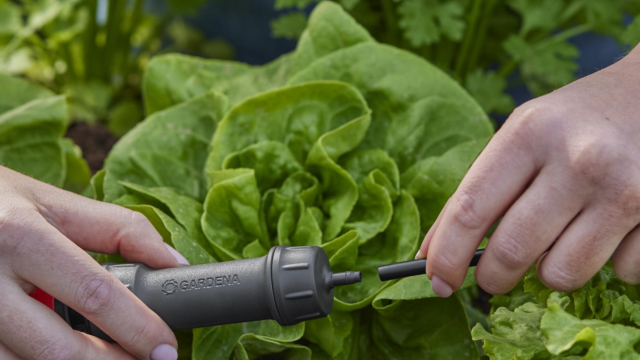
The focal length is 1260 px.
Operator: Estimate the distance from the camera to the gray plastic device located at (231, 291). I need it in centimetres. No need to be exact.
Robot: 54 cm.
